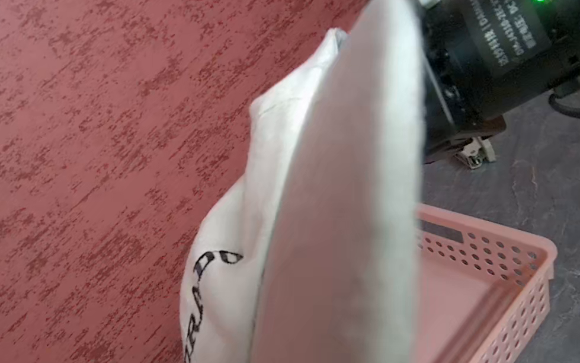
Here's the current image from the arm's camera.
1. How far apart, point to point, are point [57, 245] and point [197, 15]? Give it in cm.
Around 33.8 cm.
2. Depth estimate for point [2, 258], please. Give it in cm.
Roughly 42.4 cm.
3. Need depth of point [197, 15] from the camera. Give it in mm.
About 561 mm.
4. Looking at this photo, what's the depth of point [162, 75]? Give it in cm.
Roughly 53.4 cm.
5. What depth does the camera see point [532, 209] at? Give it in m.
Looks like 0.523 m.
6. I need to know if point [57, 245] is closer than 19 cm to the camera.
no
